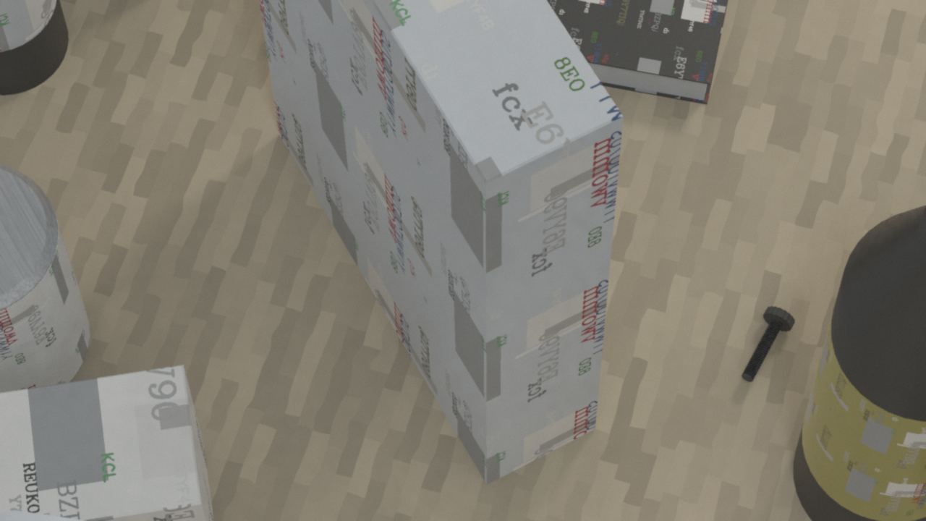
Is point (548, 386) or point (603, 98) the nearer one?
point (603, 98)

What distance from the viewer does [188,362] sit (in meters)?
1.228

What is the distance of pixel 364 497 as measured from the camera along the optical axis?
1198mm

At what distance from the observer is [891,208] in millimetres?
1260

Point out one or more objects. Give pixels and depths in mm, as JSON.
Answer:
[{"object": "bolt", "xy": [775, 325], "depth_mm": 1223}]

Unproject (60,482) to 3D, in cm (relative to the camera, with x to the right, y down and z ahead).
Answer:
(-16.6, 9.2, 110.4)

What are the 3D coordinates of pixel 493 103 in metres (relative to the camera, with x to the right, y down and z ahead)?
(0.011, -0.056, 0.955)

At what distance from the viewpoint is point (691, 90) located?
128.0 cm

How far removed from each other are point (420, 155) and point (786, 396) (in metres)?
0.278

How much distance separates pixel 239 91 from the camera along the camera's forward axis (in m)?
1.291

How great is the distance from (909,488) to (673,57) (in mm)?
265

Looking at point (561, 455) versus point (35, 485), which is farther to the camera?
point (561, 455)

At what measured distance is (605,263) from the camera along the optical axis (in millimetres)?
1057

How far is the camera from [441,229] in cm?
104.3

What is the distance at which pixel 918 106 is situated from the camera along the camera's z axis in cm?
128.4

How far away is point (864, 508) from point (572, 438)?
14.1cm

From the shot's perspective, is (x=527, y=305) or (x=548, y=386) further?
(x=548, y=386)

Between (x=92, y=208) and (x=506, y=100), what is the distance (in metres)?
0.364
